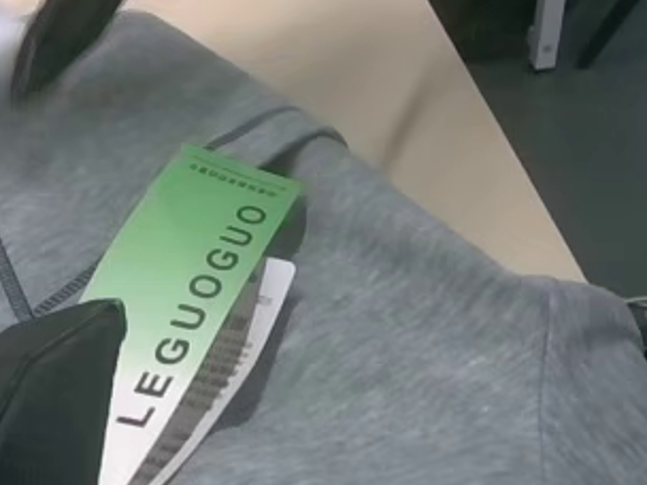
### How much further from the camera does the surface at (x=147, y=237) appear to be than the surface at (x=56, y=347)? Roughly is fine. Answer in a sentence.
The depth of the surface at (x=147, y=237) exceeds that of the surface at (x=56, y=347) by 15 centimetres.

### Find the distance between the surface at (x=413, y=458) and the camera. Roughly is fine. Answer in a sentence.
Measured from the camera, the surface at (x=413, y=458) is 21 centimetres away.

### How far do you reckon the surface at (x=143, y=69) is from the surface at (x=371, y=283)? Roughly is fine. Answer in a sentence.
distance from the surface at (x=143, y=69) to the surface at (x=371, y=283) is roughly 15 centimetres

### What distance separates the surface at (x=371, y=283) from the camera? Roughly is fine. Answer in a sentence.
The surface at (x=371, y=283) has a depth from the camera of 24 centimetres.

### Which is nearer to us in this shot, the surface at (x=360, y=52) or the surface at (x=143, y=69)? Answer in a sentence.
Between the surface at (x=360, y=52) and the surface at (x=143, y=69), the one that comes first in depth is the surface at (x=143, y=69).

